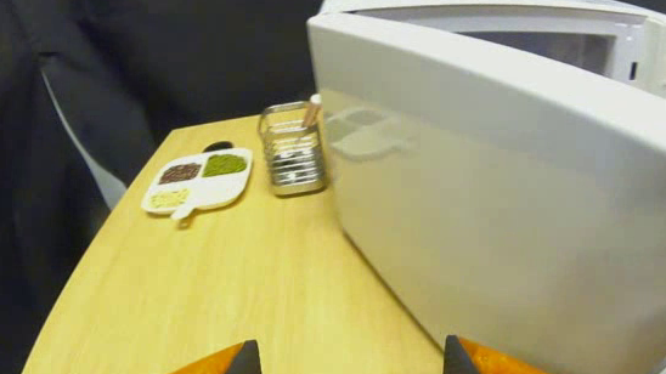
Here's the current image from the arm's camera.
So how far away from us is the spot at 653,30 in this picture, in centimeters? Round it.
27 centimeters
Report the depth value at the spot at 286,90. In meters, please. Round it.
0.84 meters
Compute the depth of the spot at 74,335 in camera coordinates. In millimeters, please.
333 millimeters
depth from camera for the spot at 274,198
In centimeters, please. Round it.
53 centimeters
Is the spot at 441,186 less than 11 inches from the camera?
yes
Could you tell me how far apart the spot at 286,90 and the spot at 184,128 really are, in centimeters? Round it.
25 centimeters
